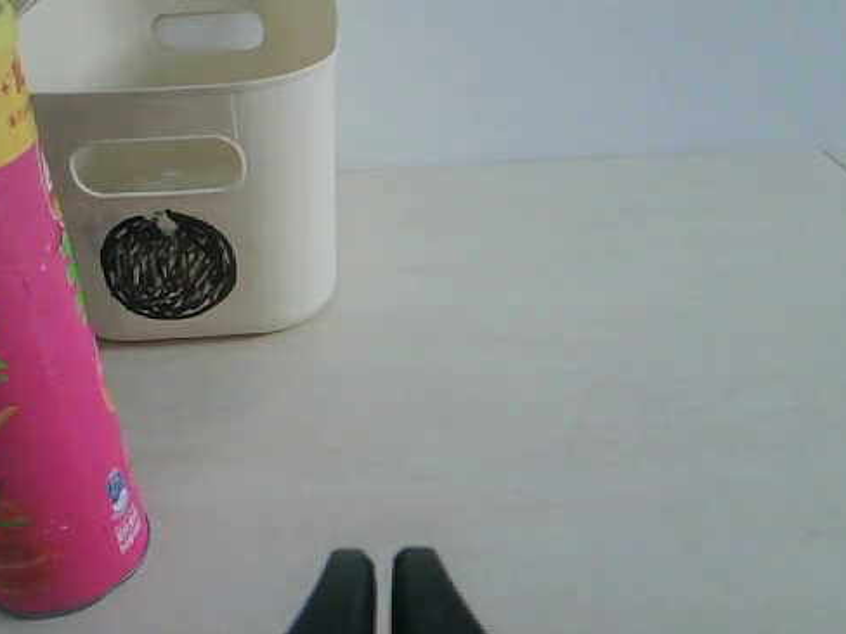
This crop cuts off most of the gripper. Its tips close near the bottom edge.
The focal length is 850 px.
Figure out whether the circle bin seen at column 186, row 111 lies left or right of the hand. Tell me briefly.
Answer: My answer: left.
How much more must the gripper move forward for its fingers to be level with the circle bin seen at column 186, row 111? Measure in centimeters. Tell me briefly.
Answer: Around 29.8cm forward.
How far is the circle bin seen at column 186, row 111 from the tool's pointing line, up or down, in the wrist camera image? Measure in centimeters. Tell me briefly.
Answer: Should be 5.0cm up.
